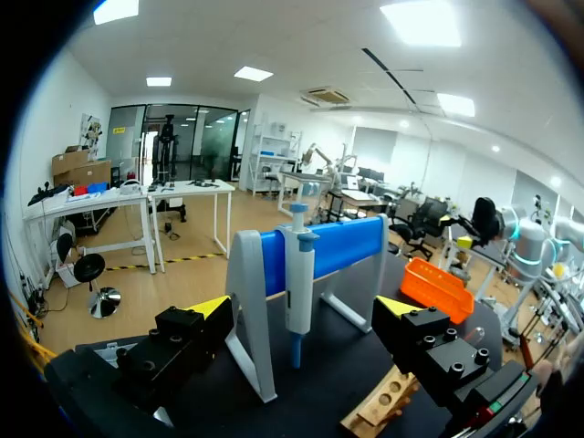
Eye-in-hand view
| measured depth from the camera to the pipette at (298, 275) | 19cm |
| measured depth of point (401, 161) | 481cm |
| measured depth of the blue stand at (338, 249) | 27cm |
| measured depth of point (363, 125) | 522cm |
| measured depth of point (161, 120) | 359cm |
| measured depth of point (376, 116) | 392cm |
